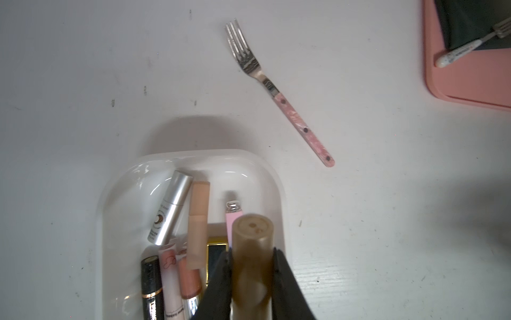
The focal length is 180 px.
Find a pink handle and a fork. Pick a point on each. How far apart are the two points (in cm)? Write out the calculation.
Pink handle: at (281, 101), depth ≈ 23.5 cm
Fork: at (242, 52), depth ≈ 23.8 cm
Gap in the image plane ≈ 8.0 cm
Depth gap = 23.8 − 23.5 = 0.3 cm
Straight-line distance = √(gap in the image plane² + depth gap²) = √(8.0² + 0.3²) = 8.0 cm
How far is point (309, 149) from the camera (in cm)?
24.4
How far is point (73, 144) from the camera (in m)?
0.21
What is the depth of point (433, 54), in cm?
27.6
